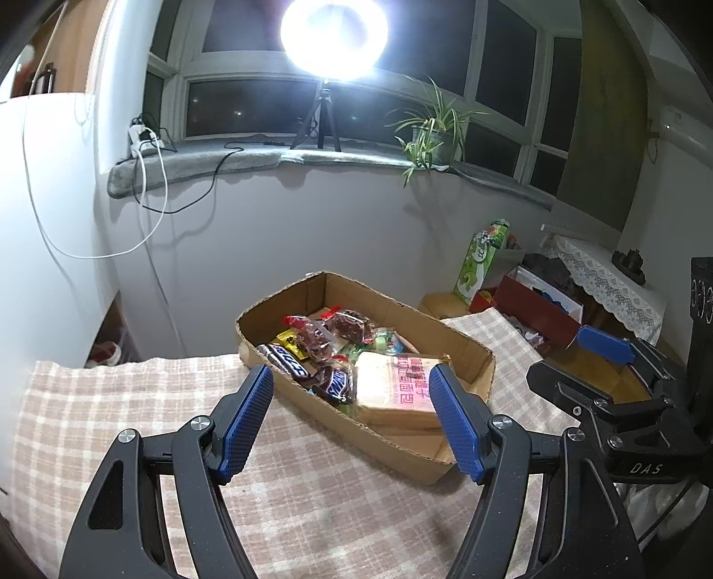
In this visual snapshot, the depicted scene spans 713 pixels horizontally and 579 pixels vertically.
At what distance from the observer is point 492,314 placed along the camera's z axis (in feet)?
1.508

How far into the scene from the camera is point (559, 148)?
1.385m

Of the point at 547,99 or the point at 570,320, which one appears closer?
the point at 570,320

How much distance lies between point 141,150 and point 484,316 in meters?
0.832

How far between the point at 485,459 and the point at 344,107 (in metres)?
1.472

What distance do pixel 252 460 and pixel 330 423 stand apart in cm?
8.4

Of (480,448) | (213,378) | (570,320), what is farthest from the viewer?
(570,320)

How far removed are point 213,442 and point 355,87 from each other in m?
1.491

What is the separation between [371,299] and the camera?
14.27 inches

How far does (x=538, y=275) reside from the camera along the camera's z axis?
835mm

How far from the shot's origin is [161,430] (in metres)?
0.203

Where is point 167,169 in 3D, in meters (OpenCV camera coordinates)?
(-0.400, -0.274, 0.449)

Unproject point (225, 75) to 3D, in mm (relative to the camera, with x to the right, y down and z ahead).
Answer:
(-576, -1007, 846)

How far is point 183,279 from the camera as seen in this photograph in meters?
0.610

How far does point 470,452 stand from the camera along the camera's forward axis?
0.069 metres

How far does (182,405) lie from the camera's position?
235mm

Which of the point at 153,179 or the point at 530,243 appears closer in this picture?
the point at 153,179
